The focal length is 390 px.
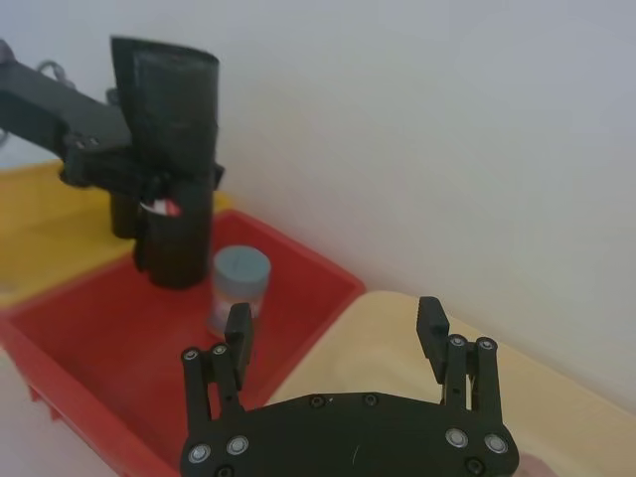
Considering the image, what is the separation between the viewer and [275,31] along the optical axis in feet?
1.207

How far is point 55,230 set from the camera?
1.391ft

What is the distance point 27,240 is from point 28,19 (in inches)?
14.01

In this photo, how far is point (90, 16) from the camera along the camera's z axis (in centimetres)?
47.1

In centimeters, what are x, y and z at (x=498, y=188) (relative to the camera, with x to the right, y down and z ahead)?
(14.7, -4.1, 31.9)

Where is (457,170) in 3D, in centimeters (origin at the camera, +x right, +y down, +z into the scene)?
(11.8, -5.8, 33.2)

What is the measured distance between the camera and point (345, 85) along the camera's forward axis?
35.6cm

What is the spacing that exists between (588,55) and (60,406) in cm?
39.9

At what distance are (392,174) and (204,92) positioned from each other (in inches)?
7.88

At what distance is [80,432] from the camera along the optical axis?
21.3 centimetres

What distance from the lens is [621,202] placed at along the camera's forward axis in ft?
0.910

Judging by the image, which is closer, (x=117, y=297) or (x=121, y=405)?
(x=121, y=405)

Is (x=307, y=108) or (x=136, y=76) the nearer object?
(x=136, y=76)

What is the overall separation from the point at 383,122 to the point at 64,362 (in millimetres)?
334

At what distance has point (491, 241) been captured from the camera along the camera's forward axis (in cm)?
33.7

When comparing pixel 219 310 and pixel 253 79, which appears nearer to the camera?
pixel 219 310

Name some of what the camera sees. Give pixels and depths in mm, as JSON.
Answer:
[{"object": "garbage bag", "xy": [170, 160], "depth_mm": 231}]

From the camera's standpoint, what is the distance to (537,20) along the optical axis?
270 millimetres
